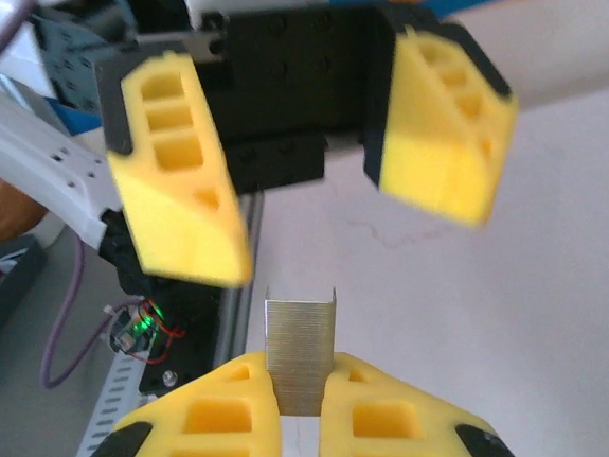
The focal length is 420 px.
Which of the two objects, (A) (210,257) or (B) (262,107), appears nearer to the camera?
(A) (210,257)

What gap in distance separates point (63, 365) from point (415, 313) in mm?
383

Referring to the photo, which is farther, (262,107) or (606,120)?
(606,120)

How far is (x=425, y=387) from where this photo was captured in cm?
31.9

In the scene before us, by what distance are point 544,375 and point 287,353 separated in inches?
11.77

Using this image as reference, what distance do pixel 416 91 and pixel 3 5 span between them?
0.24 metres

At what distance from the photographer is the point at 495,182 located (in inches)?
4.19

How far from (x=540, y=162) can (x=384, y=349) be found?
0.967ft

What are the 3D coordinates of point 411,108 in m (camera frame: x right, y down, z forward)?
(0.034, -0.038, 0.132)

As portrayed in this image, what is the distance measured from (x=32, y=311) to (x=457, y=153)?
1.990 feet

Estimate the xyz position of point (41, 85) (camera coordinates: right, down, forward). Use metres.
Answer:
(-0.160, -0.087, 0.248)

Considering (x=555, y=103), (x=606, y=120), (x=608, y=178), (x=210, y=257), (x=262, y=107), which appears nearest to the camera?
(x=210, y=257)

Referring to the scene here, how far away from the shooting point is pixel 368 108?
16.2cm

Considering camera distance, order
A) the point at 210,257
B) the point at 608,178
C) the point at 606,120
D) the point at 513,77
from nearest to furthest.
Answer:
the point at 210,257 < the point at 608,178 < the point at 606,120 < the point at 513,77

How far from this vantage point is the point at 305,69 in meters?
0.15

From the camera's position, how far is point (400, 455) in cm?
5.7

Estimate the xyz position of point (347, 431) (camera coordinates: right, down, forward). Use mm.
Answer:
(6, 30, 62)

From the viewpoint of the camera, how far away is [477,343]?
1.095ft

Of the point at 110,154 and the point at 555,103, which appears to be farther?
the point at 555,103

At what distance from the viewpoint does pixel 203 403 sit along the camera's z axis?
7.0 centimetres

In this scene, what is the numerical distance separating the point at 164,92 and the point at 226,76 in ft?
0.13

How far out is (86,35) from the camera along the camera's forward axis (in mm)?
212

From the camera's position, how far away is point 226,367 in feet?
0.27
